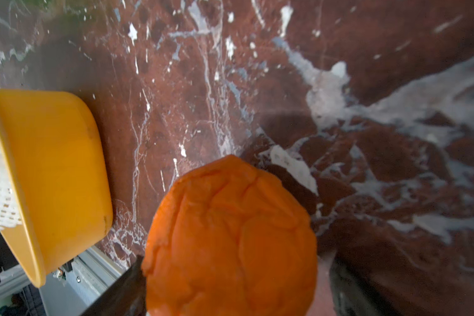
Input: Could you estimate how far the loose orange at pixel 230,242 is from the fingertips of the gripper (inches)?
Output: roughly 1.2 in
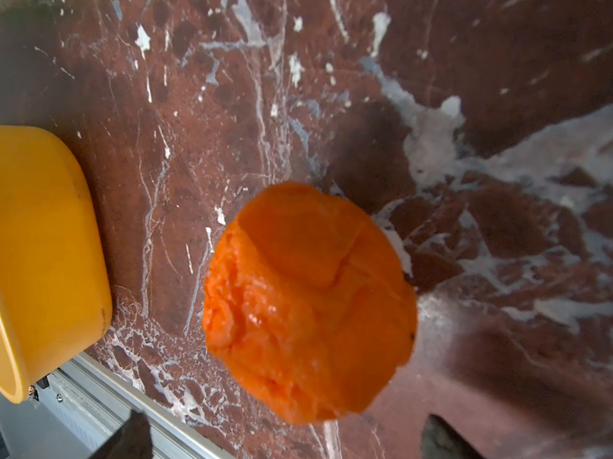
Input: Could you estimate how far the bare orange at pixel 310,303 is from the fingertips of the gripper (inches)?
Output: roughly 1.8 in
